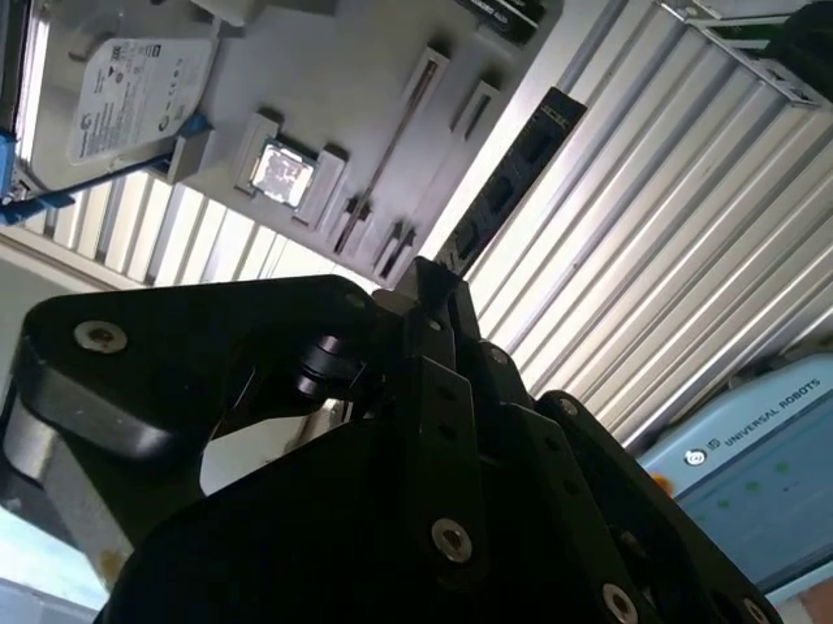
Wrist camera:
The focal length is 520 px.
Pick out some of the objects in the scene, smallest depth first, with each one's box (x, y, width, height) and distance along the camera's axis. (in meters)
1. silver hard drive: [0, 0, 216, 202]; 0.212 m
2. blue cable: [0, 113, 210, 113]; 0.219 m
3. silver CPU chip: [251, 143, 64, 65]; 0.333 m
4. light blue control panel: [640, 355, 193, 248]; 0.413 m

